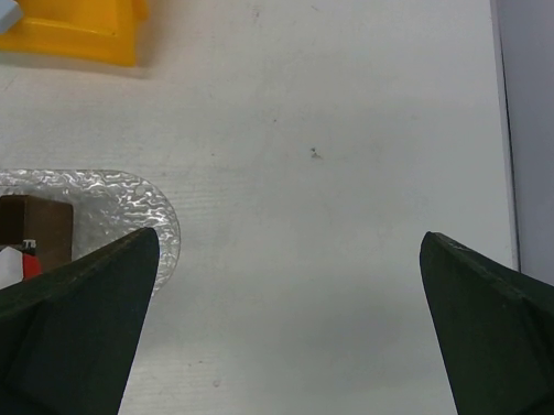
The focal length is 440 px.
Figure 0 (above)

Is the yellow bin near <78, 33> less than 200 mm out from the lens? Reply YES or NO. NO
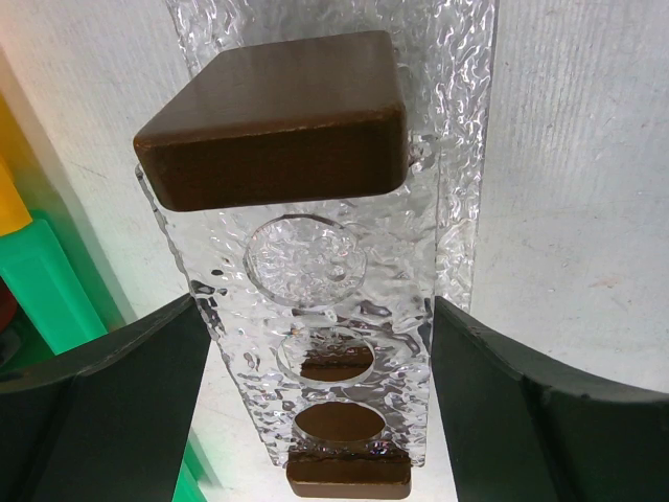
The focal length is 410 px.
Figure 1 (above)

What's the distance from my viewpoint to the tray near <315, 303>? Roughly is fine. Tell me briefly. Looks like 125 mm.
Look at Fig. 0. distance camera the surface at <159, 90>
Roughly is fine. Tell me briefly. Its depth is about 374 mm.
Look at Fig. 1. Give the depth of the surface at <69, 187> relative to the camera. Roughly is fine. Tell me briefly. Somewhere near 215 mm.
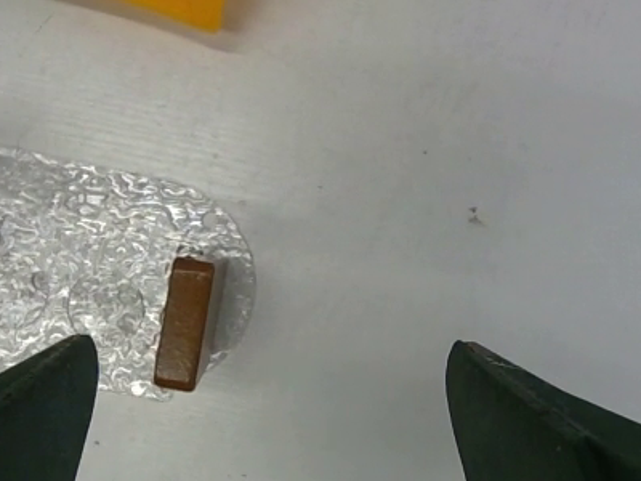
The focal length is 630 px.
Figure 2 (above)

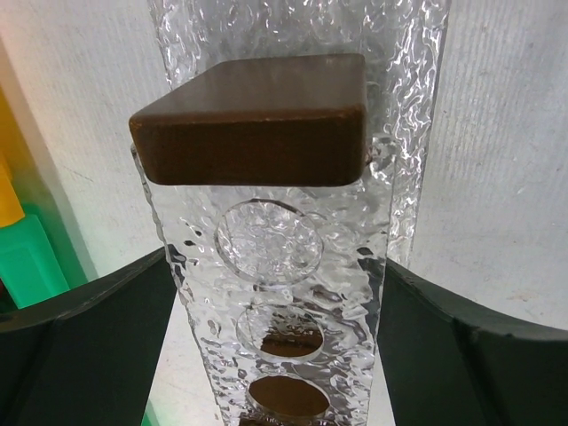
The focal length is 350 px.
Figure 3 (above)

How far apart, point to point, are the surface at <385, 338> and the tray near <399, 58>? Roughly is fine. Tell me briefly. It comes to 107 mm.
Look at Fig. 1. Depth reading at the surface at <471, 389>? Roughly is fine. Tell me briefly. Its depth is about 101 mm.
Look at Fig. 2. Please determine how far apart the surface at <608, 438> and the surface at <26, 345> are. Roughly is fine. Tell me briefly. About 333 mm, straight-line.
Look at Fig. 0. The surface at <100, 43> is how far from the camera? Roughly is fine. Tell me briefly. 333 mm or so.
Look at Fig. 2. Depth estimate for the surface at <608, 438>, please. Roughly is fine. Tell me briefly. 87 mm, roughly.
